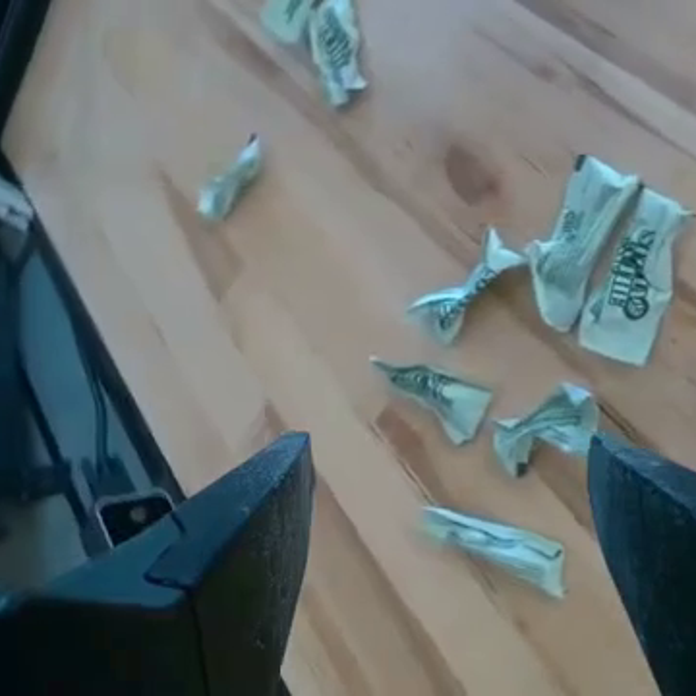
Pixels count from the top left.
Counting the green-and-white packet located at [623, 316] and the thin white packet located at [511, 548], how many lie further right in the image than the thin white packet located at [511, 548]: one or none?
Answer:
One
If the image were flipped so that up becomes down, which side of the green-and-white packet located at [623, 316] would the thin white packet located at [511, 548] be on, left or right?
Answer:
Left
